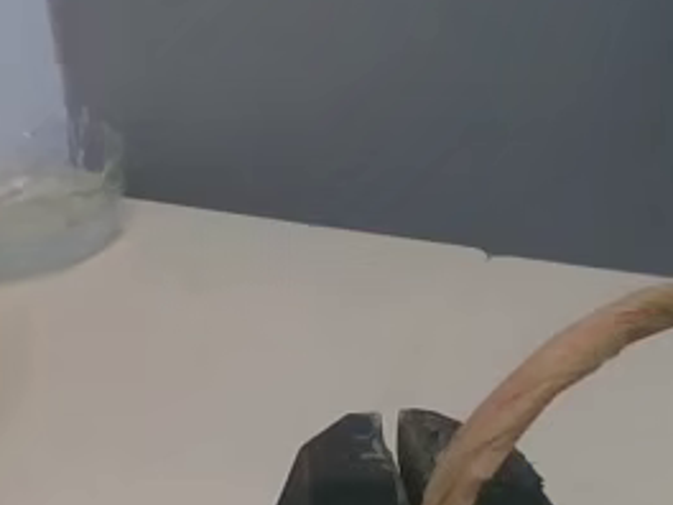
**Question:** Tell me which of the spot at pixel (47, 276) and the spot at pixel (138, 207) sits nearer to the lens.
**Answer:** the spot at pixel (47, 276)

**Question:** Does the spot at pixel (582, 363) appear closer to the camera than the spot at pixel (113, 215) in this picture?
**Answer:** yes

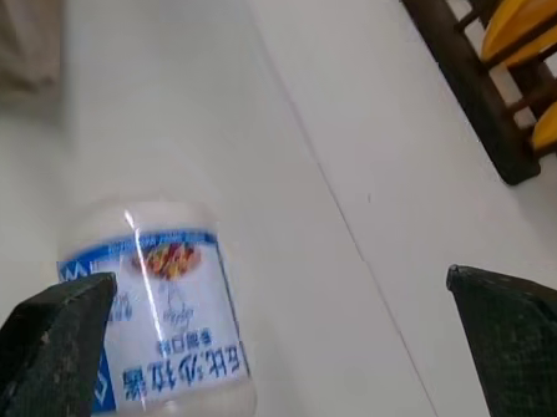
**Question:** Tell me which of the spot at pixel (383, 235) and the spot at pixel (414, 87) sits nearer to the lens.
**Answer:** the spot at pixel (383, 235)

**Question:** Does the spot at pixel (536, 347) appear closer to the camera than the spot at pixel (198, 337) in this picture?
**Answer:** yes

